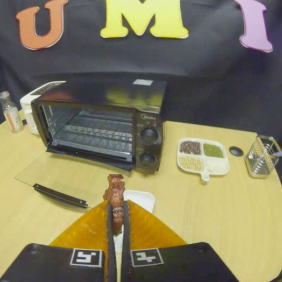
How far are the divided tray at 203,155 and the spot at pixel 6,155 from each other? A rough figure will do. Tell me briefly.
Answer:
approx 639 millimeters
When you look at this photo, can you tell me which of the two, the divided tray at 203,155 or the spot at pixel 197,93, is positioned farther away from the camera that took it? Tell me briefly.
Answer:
The more distant is the spot at pixel 197,93.
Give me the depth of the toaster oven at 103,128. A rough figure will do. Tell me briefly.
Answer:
536 millimeters from the camera.
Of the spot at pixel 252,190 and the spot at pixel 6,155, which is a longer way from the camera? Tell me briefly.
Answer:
The spot at pixel 6,155 is farther.
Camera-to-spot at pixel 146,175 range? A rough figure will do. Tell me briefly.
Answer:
Looks like 440 millimeters.
